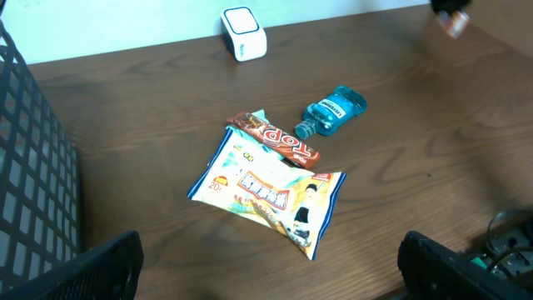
Along the gripper's pointing direction, the packet at (269, 134) lies ahead of the fingertips by thirty-eight centimetres.
The side of the gripper that the snack bag at (276, 194) is on is the right.
